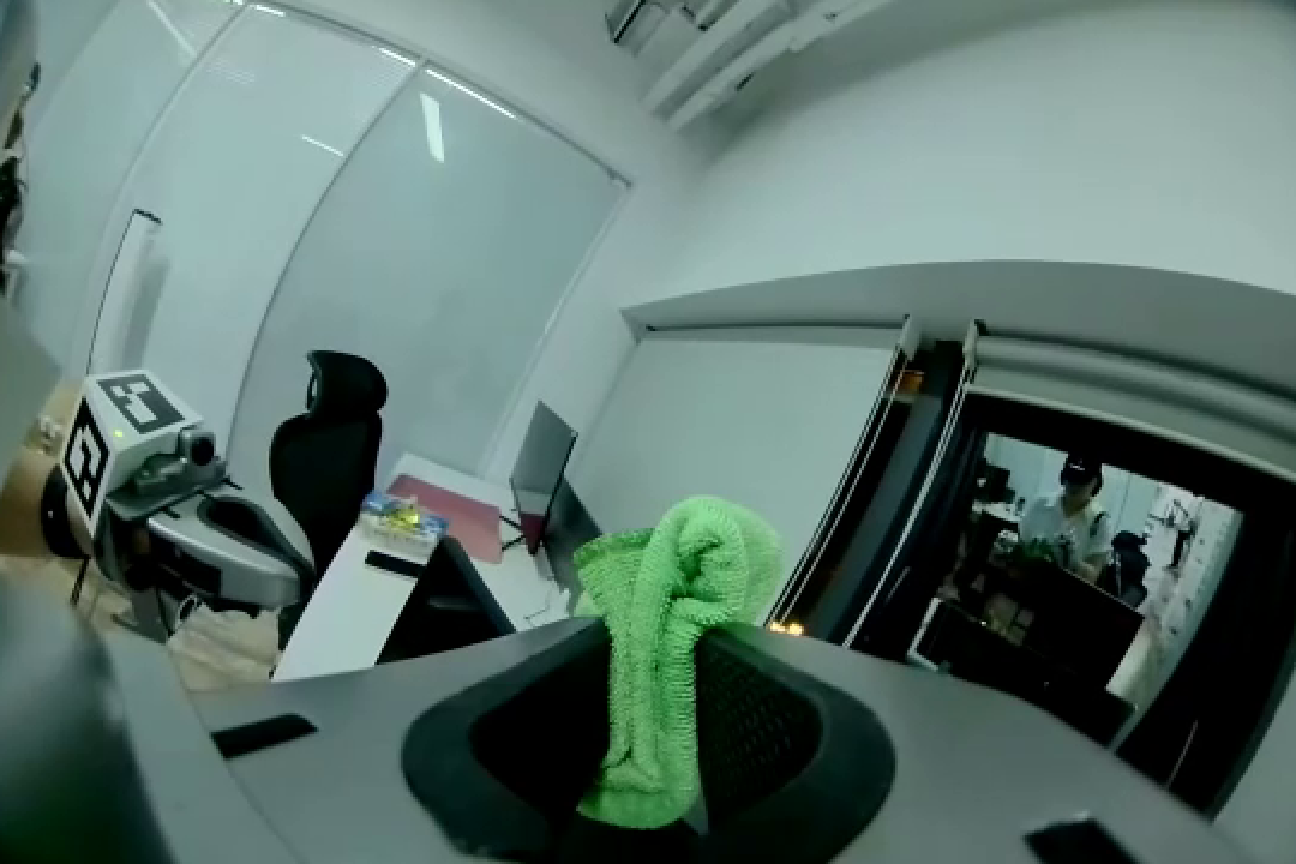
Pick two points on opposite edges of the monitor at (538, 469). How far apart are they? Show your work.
Real size ≈ 36.6 cm
Edges: (521, 526), (556, 416)
Size in the image = sqrt((556 - 521)^2 + (526 - 416)^2) = 115 px
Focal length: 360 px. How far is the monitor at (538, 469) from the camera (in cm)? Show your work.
Depth = focal length * real size / size in the image = 360 * 36.6 / 115 = 114.6 cm
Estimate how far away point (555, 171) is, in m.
1.396
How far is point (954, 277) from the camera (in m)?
0.484
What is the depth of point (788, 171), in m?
1.011
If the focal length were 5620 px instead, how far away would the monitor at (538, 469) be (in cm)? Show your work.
Depth = focal length * real size / size in the image = 5620 * 36.6 / 115 = 1788.6 cm
